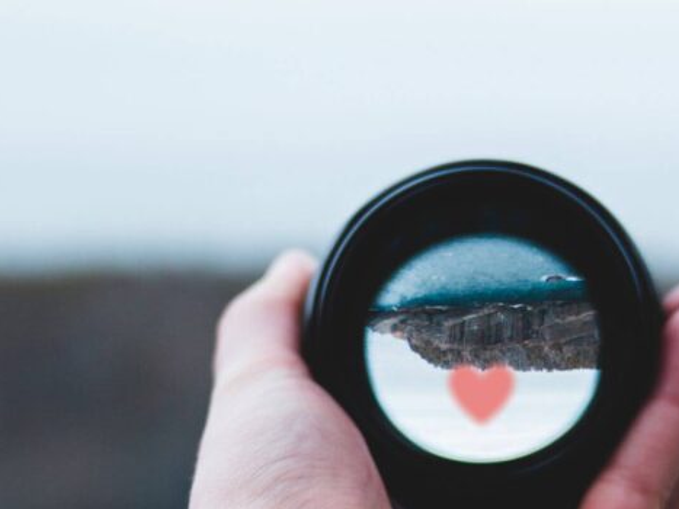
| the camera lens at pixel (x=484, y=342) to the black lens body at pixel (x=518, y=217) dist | 1.1in |
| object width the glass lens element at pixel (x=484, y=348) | 1.8in |
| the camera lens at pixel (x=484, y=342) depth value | 13.2in |
